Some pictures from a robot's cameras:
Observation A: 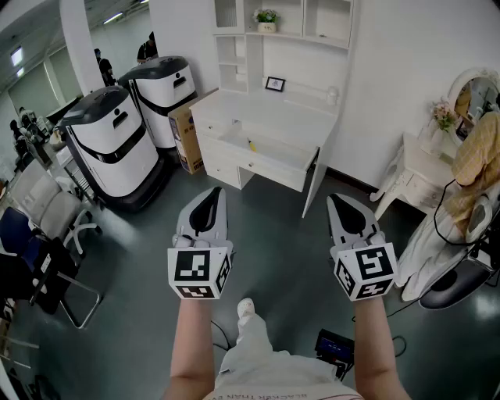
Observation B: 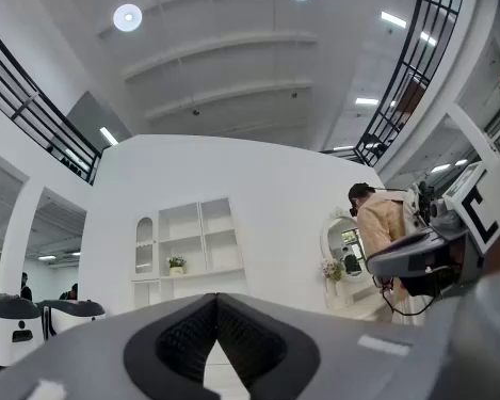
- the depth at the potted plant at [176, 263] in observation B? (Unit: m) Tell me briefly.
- The camera is 1.18 m from the potted plant at [176, 263] in observation B.
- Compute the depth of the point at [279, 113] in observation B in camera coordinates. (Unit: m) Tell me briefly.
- Roughly 5.25 m.
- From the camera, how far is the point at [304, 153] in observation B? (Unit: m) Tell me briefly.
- Looks like 2.05 m.
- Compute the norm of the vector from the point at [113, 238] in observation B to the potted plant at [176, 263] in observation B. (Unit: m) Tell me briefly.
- The distance is about 1.04 m.
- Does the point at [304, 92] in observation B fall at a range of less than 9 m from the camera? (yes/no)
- yes
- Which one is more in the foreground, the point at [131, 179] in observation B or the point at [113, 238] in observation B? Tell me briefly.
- The point at [113, 238] in observation B, it seems.
